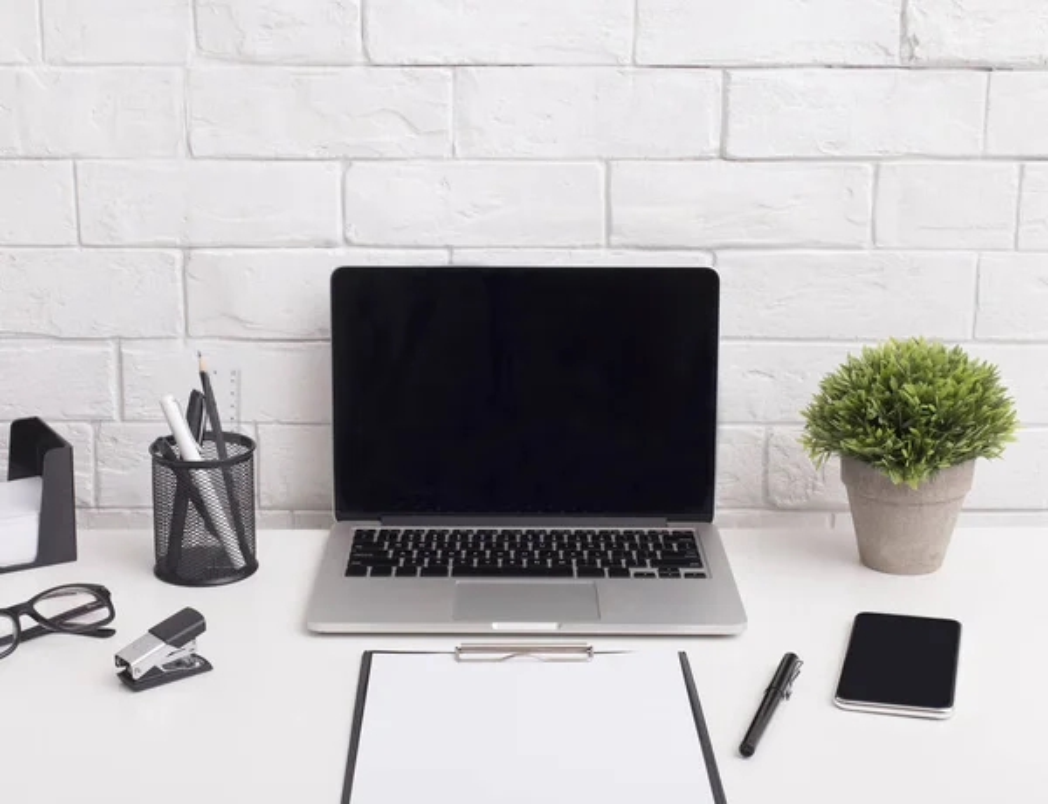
the laptop depth (centimetres): 164
viewer distance to the textured plant pot at column 903, row 516 (centimetres): 156
the pencil cup depth from viewpoint (centimetres): 155
range the laptop keyboard at column 524, row 553 to the pencil cup at column 205, row 512 (centimetres): 25
camera depth of the spot at column 451, row 505 (centimetres): 165
